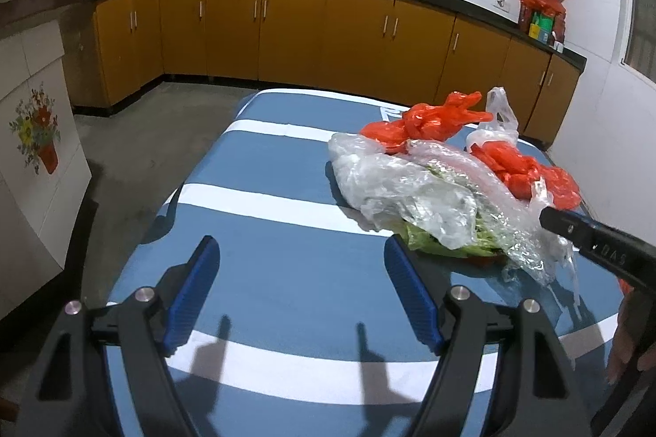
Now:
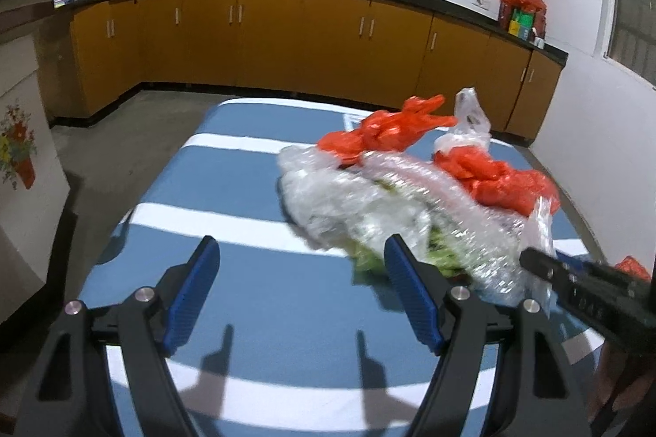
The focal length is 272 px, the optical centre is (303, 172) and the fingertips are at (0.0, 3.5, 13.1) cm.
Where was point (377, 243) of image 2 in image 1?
[428, 223]
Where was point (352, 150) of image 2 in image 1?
[394, 140]
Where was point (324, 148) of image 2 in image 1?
[368, 136]
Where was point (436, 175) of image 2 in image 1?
[475, 163]
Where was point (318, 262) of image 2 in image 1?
[367, 243]
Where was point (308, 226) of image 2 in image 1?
[362, 207]
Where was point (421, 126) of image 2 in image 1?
[461, 120]
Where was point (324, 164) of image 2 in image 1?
[373, 151]
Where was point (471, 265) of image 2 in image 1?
[507, 245]
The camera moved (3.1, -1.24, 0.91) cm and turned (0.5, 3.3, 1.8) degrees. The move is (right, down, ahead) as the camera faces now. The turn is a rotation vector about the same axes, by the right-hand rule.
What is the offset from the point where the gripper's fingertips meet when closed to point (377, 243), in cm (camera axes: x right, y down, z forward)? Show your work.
Match in image 1: (428, 223)
Lens distortion: too large to triangulate
Depth ~ 17.3 cm
Right of the camera ~ 5.0 cm
Down from the camera ~ 4.8 cm
Offset = (right, down, depth) - fingertips = (5.0, 4.8, 17.3) - (0.0, 3.5, 13.1) = (5.0, 1.3, 4.2) cm
Between the fingers? no
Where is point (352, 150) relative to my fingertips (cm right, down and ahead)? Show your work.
Match in image 1: (394, 140)
Lens distortion: too large to triangulate
Depth ~ 28.5 cm
Right of the camera = (x - centre x) * depth / focal length = (352 - 303) * 28.5 / 272 = 5.1 cm
Down from the camera = (y - centre y) * depth / focal length = (150 - 172) * 28.5 / 272 = -2.3 cm
Offset = (right, down, depth) - fingertips = (5.1, -2.3, 28.5) - (0.0, 3.5, 13.1) = (5.1, -5.8, 15.4) cm
Between the fingers? no
